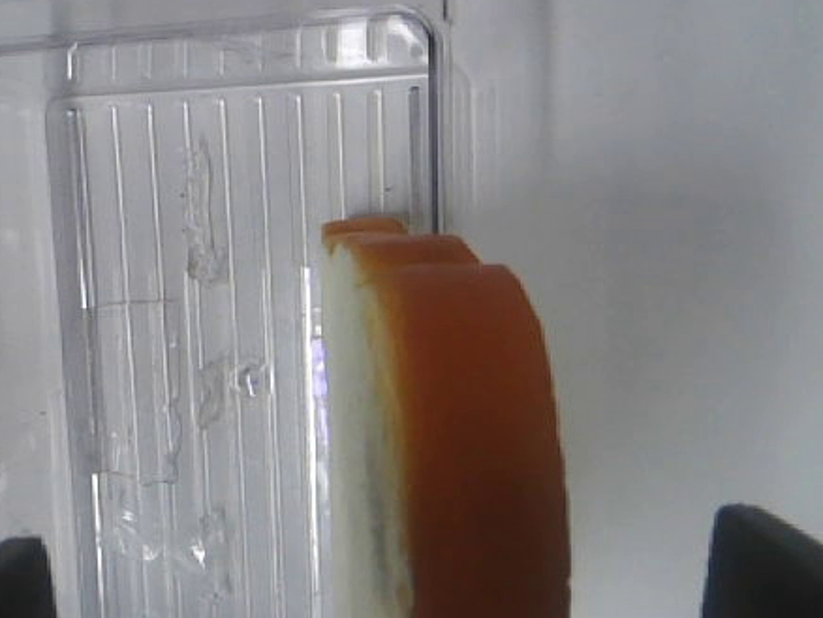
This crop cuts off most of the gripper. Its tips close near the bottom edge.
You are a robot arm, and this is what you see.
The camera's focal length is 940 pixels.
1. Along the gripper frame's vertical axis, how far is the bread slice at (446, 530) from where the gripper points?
In the gripper's frame, the bread slice at (446, 530) sits relative to its pointing line, up or down, at 1.3 cm up.
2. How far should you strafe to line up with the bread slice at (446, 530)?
The off-center distance of the bread slice at (446, 530) from the gripper centerline is 0.9 cm to the right.
